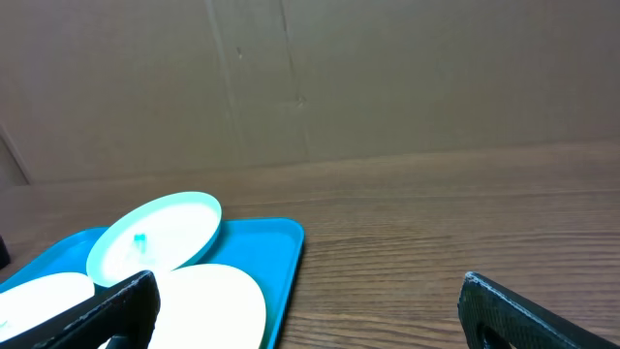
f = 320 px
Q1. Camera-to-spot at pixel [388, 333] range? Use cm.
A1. 27.9 cm

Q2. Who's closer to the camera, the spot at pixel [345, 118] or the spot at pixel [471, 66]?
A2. The spot at pixel [471, 66]

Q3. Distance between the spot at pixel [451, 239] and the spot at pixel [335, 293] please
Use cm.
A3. 15.5 cm

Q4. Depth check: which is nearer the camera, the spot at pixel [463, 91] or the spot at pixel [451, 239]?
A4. The spot at pixel [451, 239]

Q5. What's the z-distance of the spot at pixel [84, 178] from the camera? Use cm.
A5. 82.1 cm

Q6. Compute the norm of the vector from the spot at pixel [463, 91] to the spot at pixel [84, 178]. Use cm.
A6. 91.5 cm

